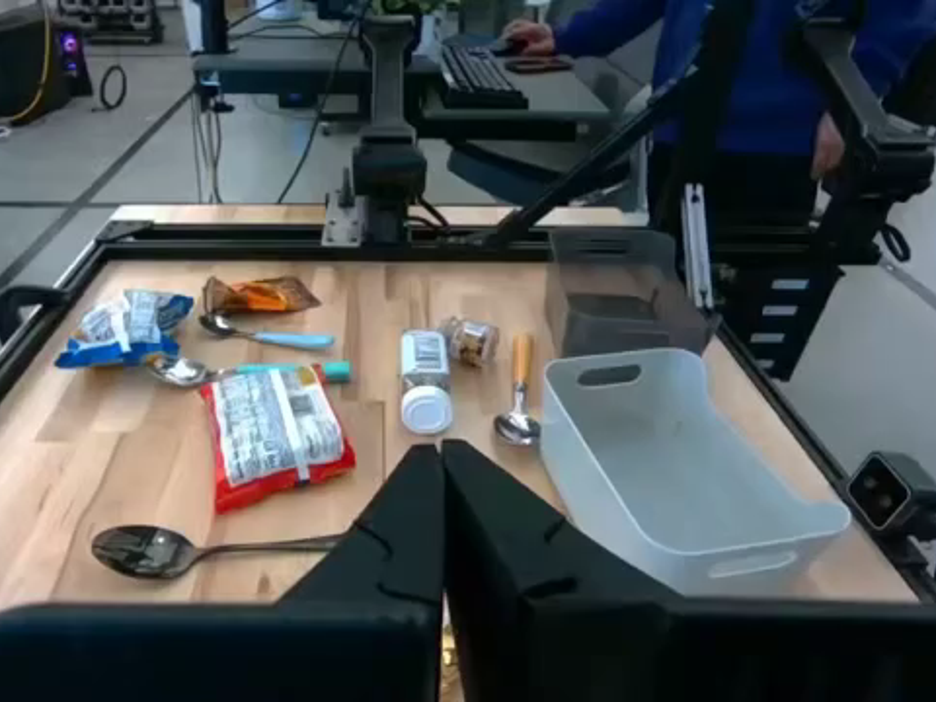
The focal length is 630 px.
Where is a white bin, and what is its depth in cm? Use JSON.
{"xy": [673, 494], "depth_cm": 49.2}
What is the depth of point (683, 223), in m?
0.76
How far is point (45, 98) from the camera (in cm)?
445.8
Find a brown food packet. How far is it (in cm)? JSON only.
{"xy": [279, 293], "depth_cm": 72.0}
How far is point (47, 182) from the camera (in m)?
3.40
